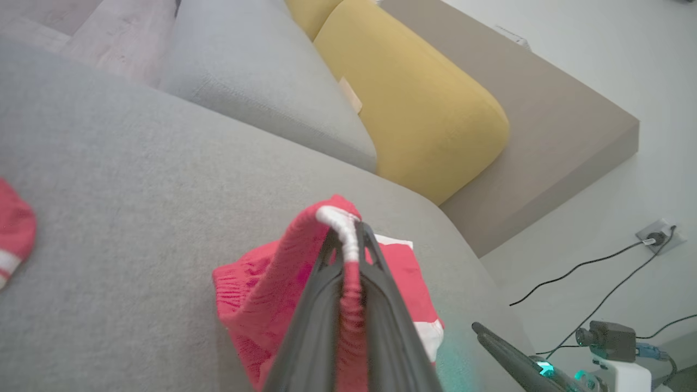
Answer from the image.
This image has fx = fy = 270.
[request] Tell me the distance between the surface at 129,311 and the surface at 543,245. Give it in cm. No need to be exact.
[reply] 119cm
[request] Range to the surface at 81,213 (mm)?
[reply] 173mm
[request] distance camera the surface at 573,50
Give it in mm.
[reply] 1055mm
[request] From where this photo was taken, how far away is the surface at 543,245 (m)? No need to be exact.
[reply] 0.97m
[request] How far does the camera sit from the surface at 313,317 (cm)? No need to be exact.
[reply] 7cm
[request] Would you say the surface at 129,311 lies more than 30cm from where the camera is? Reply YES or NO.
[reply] NO
